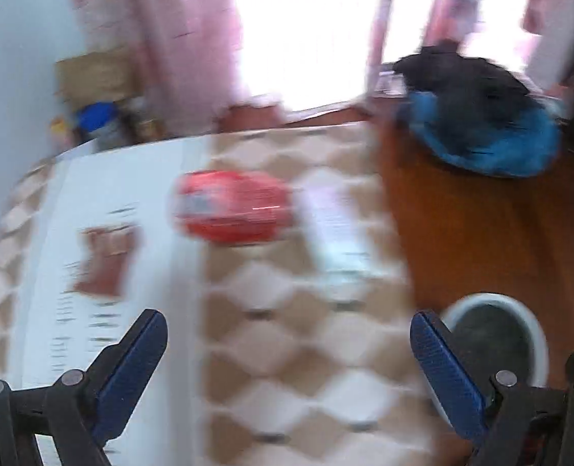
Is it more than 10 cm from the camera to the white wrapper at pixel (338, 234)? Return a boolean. true
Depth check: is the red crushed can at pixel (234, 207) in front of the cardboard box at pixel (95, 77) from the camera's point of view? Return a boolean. true
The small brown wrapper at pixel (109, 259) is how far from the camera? The estimated depth of the small brown wrapper at pixel (109, 259) from the camera is 29.5 cm.
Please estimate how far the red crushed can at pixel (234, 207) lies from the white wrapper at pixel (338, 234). Measured point to point, the red crushed can at pixel (234, 207) and the white wrapper at pixel (338, 234) are 10.0 cm apart.
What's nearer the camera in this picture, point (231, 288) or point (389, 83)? Measured from the camera, the closer of point (231, 288) and point (389, 83) is point (231, 288).
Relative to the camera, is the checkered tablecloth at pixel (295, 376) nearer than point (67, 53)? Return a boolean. true
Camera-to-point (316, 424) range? The distance between the lens and point (316, 424) is 23.6 cm.
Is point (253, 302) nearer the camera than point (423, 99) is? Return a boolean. true
